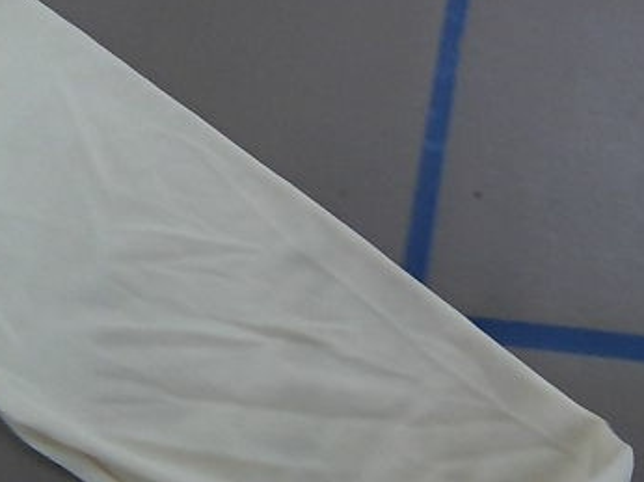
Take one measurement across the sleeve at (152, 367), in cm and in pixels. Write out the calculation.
True size ≈ 13.6 cm
Opposite edges: (72, 473), (290, 187)
Size in pixels = √((290 − 72)² + (473 − 187)²) = 360 px
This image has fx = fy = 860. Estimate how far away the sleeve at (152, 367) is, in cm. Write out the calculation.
Depth = focal length × true size / size in pixels = 860 × 13.6 / 360 = 32.5 cm
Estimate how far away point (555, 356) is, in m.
0.31
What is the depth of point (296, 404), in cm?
31.2
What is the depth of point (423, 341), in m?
0.32
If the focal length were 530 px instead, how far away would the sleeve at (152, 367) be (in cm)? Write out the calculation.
Depth = focal length × true size / size in pixels = 530 × 13.6 / 360 = 20.0 cm
